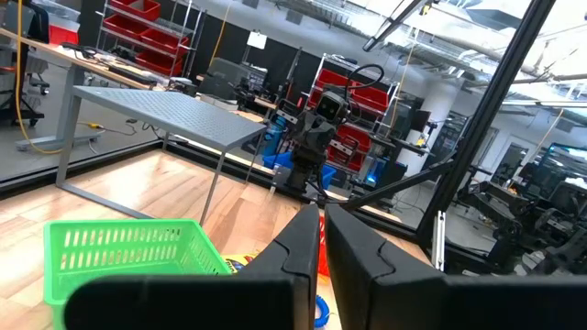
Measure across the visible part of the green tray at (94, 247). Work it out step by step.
Actual span ~ 16.1 cm
Opposite edges: (44, 279), (200, 228)
Span in pixels = sqrt((200 - 44)**2 + (279 - 228)**2) = 164 px
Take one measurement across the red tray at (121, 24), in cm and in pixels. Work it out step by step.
Actual span ~ 47.1 cm
Opposite edges: (105, 18), (140, 32)
Span in pixels = sqrt((140 - 105)**2 + (32 - 18)**2) = 38 px
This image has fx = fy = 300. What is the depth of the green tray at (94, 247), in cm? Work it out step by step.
Depth = focal length * actual span / span in pixels = 300 * 16.1 / 164 = 29.5 cm
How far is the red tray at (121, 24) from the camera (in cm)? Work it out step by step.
Depth = focal length * actual span / span in pixels = 300 * 47.1 / 38 = 371.8 cm
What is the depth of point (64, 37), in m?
2.115
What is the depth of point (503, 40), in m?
3.491
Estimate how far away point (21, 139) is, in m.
2.234
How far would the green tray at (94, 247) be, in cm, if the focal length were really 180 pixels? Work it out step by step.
Depth = focal length * actual span / span in pixels = 180 * 16.1 / 164 = 17.7 cm
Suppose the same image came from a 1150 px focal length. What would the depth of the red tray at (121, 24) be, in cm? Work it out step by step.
Depth = focal length * actual span / span in pixels = 1150 * 47.1 / 38 = 1425.4 cm
